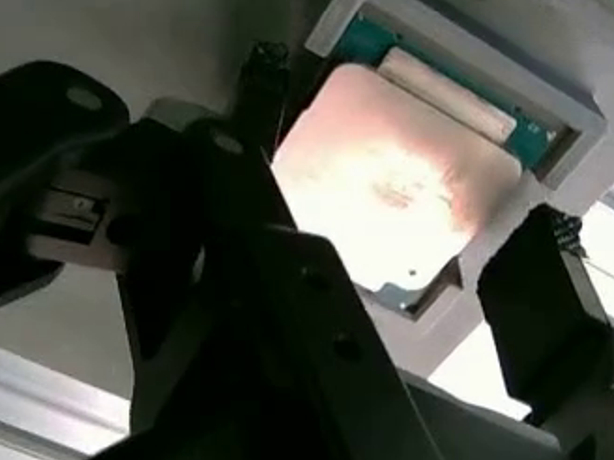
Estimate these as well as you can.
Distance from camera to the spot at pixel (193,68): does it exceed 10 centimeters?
yes

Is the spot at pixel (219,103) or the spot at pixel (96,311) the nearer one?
spot at pixel (219,103)

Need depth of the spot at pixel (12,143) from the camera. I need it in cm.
9.0

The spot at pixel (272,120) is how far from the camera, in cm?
12.4

